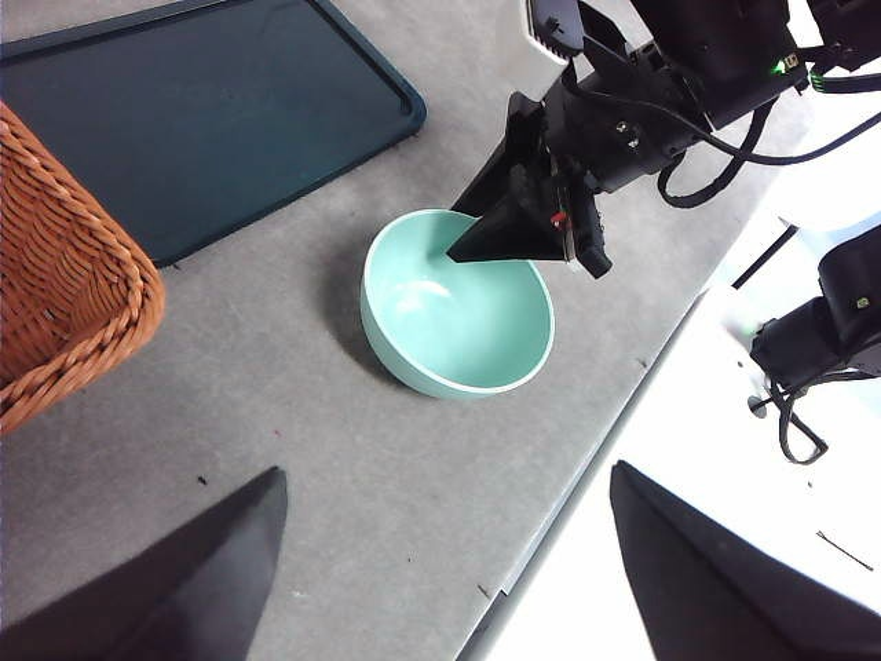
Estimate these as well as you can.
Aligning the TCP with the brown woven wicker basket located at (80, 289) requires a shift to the left.
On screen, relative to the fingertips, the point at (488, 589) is lower.
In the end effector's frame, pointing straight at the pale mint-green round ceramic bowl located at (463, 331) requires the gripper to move down.
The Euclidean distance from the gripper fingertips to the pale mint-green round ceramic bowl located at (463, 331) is 282 mm.
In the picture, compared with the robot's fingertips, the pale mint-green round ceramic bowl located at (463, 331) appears higher.
